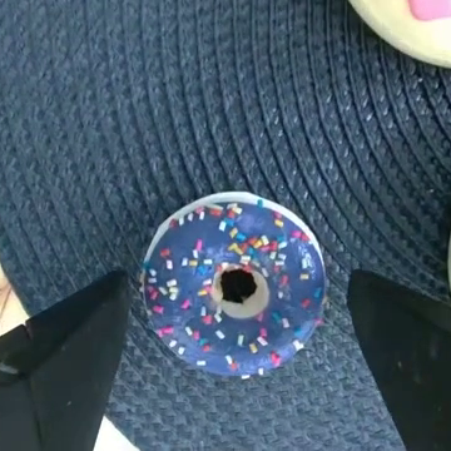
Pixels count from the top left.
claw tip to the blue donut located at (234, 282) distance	0.6 cm
